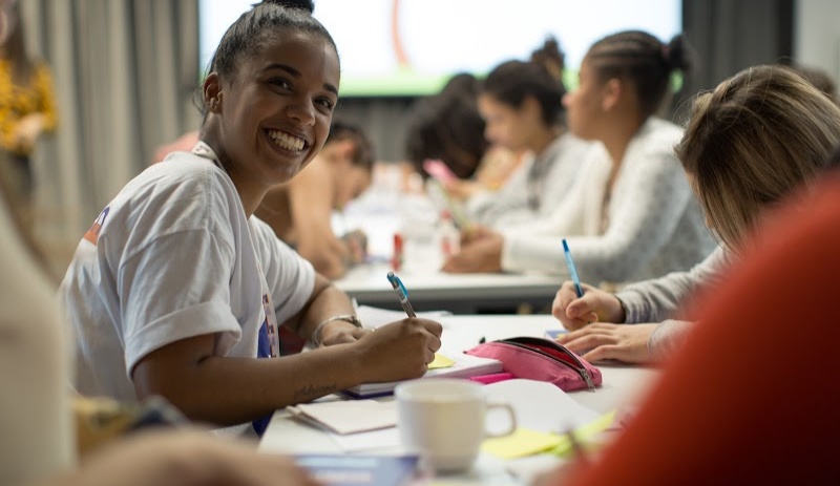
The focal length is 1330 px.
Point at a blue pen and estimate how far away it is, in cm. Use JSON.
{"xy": [572, 269], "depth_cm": 187.4}
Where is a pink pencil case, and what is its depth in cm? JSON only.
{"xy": [541, 362], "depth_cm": 155.1}
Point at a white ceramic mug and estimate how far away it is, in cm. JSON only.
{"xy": [445, 421], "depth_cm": 124.3}
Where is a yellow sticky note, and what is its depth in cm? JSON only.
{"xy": [520, 444], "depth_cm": 131.3}
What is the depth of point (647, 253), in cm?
235.8
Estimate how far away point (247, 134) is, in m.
1.61
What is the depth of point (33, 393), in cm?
97.7
